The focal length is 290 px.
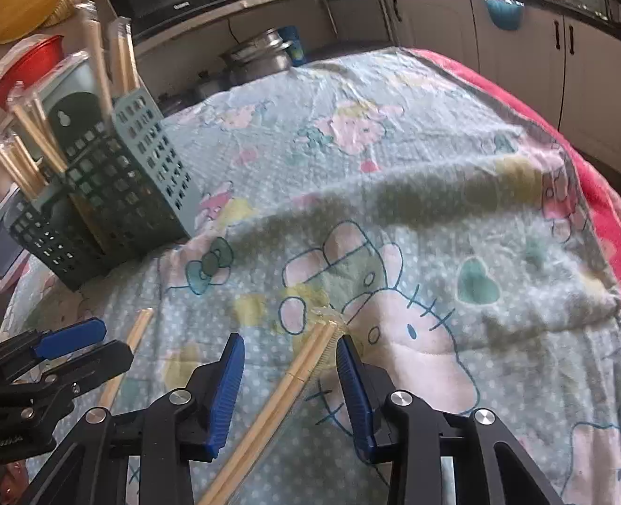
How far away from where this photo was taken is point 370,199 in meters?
0.17

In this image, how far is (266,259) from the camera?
6.97 inches

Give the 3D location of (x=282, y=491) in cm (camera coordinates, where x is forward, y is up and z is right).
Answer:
(9.1, -10.0, -1.0)

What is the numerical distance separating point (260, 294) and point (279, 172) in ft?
0.40

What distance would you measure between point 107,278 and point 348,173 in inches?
9.08

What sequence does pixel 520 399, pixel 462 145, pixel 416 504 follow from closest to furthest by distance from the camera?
pixel 416 504 → pixel 520 399 → pixel 462 145

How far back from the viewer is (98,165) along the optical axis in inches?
6.10

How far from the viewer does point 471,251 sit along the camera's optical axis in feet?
0.47

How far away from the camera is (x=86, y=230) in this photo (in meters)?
0.20

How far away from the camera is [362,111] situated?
0.920 feet

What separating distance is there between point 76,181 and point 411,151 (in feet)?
0.85

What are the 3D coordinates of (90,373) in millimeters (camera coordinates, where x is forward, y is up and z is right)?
(92, -53, -97)

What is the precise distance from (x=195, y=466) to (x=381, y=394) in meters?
0.10

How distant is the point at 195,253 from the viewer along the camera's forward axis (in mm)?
190

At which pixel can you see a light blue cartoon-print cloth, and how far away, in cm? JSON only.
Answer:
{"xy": [387, 160], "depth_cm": 21.1}

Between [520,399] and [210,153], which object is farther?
[210,153]

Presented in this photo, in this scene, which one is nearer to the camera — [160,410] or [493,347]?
[160,410]

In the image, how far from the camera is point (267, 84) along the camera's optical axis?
1.493 feet
